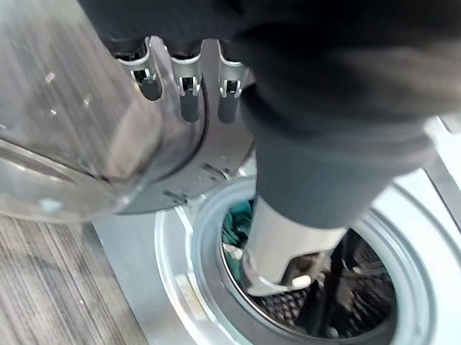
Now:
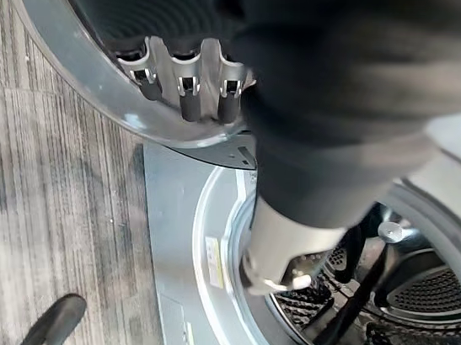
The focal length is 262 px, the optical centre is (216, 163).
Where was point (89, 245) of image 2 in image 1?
[66, 335]
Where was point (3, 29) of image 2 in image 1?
out of view
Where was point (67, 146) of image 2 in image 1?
[11, 249]
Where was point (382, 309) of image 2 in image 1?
[355, 270]
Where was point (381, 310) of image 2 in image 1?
[354, 271]
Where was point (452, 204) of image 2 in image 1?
hidden
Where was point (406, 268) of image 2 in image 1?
hidden
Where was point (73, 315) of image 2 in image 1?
out of view
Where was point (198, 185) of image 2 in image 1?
[150, 234]
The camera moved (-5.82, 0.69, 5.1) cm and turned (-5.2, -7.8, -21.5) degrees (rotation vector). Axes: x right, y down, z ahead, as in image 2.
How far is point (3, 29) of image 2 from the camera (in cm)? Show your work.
In image 1: out of view, so can't triangulate
Depth ≈ 44.8 cm
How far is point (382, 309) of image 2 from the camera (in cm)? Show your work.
In image 1: (355, 270)
Lens distortion: small
With the camera's turn undone = (355, 270) rotated by (5.2, 7.8, 21.5) degrees = (349, 301)
Parallax in x = 349 − 382 = -33 px
Pixels from centre = 349 − 216 = 133 px
Depth = (focal length × move right − pixels from centre × move ahead) / parallax = (262 × (-5.82) − 133 × 5.1) / (-33) = (-1524.84 − 678.3) / (-33) = -2203.14 / (-33) = 66.8 cm
